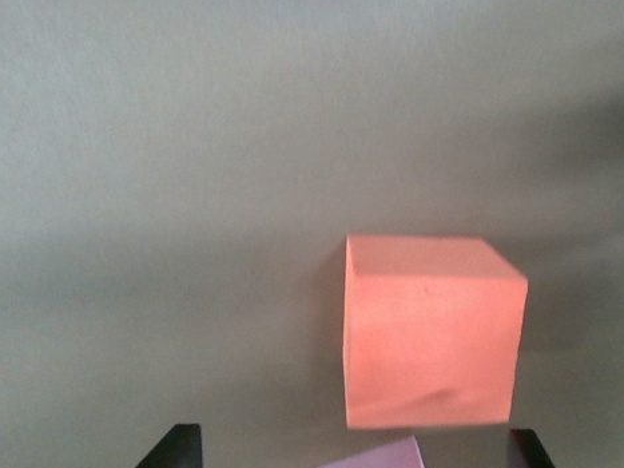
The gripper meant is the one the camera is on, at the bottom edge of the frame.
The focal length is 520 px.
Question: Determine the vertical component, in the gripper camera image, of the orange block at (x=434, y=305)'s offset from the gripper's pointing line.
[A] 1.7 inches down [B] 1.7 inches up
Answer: [B] 1.7 inches up

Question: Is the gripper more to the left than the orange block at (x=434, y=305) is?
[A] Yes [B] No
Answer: [A] Yes

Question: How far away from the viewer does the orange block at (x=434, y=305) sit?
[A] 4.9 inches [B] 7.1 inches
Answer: [B] 7.1 inches

